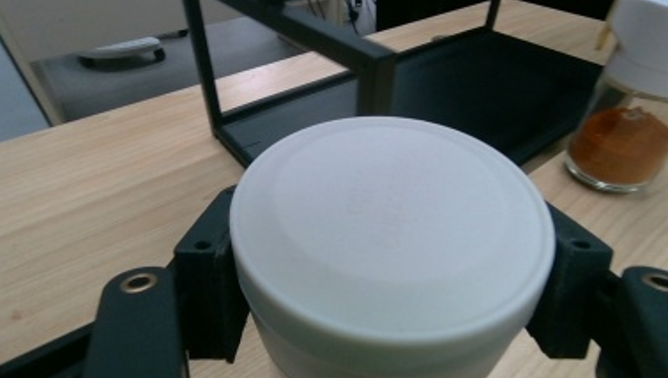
Calculate the distance from the lid located at (x=393, y=228) to the orange-spice shaker located at (x=640, y=87). Roughly is fine. The distance of the lid located at (x=393, y=228) from the orange-spice shaker located at (x=640, y=87) is about 29 centimetres.
Calculate the distance from the spot at pixel (x=532, y=172) to the spot at pixel (x=43, y=212). Roughly is fine. The distance of the spot at pixel (x=532, y=172) from the spot at pixel (x=43, y=212) is about 42 centimetres.
Calculate the distance from the spot at pixel (x=205, y=122) to the spot at pixel (x=9, y=325). Roughly is fine. The distance of the spot at pixel (x=205, y=122) from the spot at pixel (x=9, y=325) is about 24 centimetres.
Calculate the distance from the spot at pixel (x=313, y=366) to the spot at pixel (x=11, y=78). Roughly is fine. The distance of the spot at pixel (x=313, y=366) from the spot at pixel (x=11, y=78) is about 163 centimetres.
How much distance separates the camera from the orange-spice shaker located at (x=640, y=87)? Roughly is fine. The orange-spice shaker located at (x=640, y=87) lies at roughly 26 centimetres from the camera.
Of the lid located at (x=393, y=228) and the spot at pixel (x=536, y=15), is the latter farther from the camera? Answer yes or no. yes
